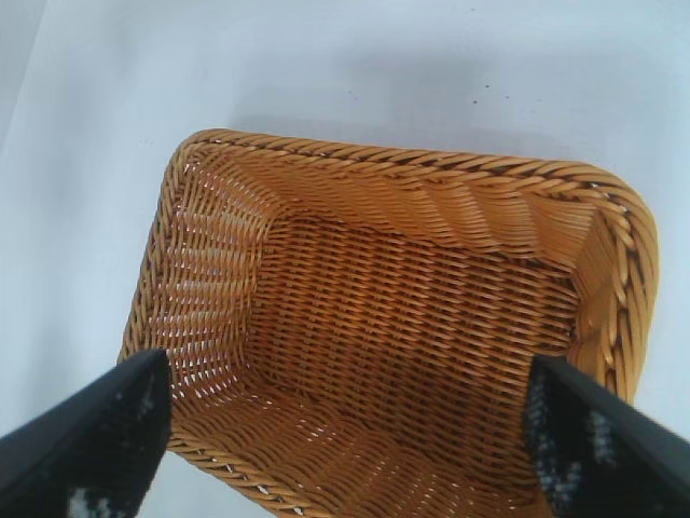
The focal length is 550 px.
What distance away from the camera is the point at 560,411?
0.345ft

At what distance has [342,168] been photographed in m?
0.29

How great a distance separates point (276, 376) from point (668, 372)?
23.7 cm

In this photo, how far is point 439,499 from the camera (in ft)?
0.95

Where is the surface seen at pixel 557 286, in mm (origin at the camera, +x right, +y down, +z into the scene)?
(112, 22, 297)

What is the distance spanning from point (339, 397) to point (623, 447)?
283 millimetres

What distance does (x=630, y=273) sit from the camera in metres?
0.21

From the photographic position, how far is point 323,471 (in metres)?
0.30

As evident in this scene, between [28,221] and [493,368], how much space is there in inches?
20.02

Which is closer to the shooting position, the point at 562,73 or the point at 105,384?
the point at 105,384

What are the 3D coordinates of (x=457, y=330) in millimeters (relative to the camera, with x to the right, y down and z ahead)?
(64, 50, 323)

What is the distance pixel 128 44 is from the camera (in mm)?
548

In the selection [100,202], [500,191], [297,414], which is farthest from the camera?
[100,202]

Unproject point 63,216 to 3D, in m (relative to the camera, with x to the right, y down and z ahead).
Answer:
(-0.283, -0.029, 0.553)

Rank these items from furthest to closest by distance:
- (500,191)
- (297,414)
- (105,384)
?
(297,414), (500,191), (105,384)

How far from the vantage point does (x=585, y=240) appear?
0.838 ft

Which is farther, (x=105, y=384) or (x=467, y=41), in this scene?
(x=467, y=41)

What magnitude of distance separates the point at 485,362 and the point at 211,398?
7.18 inches

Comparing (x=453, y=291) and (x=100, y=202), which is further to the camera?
(x=100, y=202)

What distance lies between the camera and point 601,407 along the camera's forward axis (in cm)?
9.5

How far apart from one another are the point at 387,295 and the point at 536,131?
0.13 metres

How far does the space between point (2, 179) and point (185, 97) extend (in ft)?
0.96

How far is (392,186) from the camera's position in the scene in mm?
287
